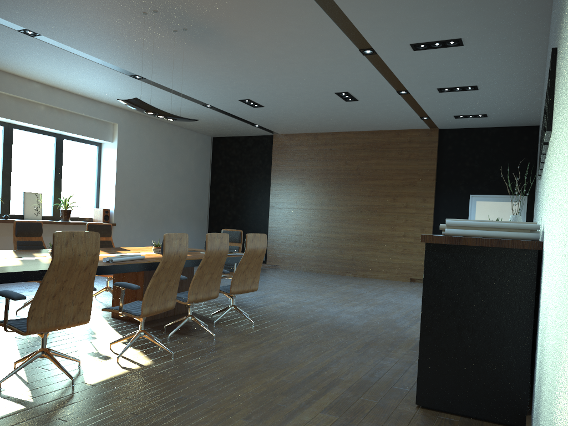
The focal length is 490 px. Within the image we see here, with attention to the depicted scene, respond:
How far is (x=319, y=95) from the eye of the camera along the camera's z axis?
927 cm

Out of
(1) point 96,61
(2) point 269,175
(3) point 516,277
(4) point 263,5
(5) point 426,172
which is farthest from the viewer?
(2) point 269,175

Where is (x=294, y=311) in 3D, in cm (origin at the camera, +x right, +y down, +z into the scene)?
(15, 109, 709)

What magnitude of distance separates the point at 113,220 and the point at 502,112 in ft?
28.7

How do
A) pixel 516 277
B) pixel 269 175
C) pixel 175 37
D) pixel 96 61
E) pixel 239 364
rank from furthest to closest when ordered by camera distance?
pixel 269 175 → pixel 96 61 → pixel 175 37 → pixel 239 364 → pixel 516 277

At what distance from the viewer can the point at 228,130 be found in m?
13.4

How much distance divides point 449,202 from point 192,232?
7.00 metres

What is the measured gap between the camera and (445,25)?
5.85 metres

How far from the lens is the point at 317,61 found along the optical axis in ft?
24.2

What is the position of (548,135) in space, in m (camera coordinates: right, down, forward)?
(1.61, -0.61, 2.99)

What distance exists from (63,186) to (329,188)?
6370mm

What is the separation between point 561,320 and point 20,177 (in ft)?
34.4

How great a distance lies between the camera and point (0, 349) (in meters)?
4.38

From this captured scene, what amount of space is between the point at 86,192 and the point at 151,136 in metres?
2.19

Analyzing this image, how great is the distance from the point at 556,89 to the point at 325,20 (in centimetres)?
379

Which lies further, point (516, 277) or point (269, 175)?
point (269, 175)

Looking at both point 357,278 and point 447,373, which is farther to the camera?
point 357,278

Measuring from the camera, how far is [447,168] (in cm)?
1165

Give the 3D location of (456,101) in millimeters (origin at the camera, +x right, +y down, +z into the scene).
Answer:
(3218, -2512, 9180)

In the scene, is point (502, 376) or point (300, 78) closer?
point (502, 376)

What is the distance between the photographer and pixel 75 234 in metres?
3.53

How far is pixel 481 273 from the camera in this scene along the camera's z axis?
3.31 m

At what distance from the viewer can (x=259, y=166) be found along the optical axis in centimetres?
1392
